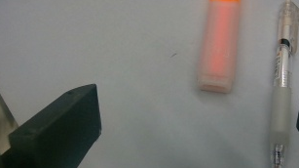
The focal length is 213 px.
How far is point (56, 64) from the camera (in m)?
0.175
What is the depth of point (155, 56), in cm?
17.1
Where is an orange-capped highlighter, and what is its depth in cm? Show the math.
Pixel: (221, 35)
Edge pixels: (204, 30), (238, 35)
Apparent span = √((238 − 204)² + (35 − 30)²) = 34 px
True span ≈ 2.6 cm
Depth = focal length × true span ÷ apparent span = 213 × 2.6 ÷ 34 = 16.3 cm
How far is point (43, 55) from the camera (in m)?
0.181
